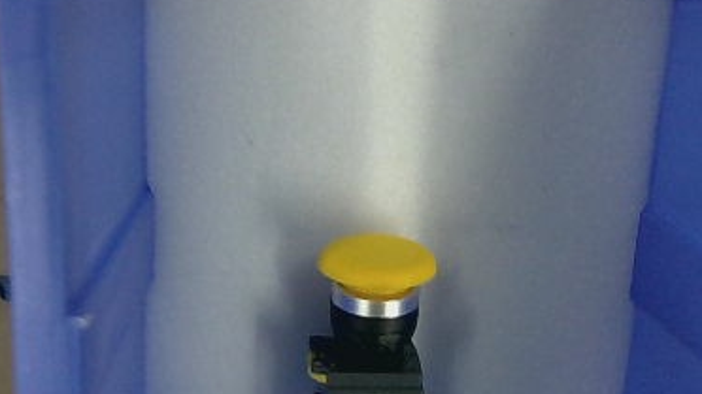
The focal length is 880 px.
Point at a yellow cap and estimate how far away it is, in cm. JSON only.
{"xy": [374, 266], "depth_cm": 31.6}
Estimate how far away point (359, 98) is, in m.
0.323
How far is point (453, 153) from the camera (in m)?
0.330
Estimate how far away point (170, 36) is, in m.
0.311
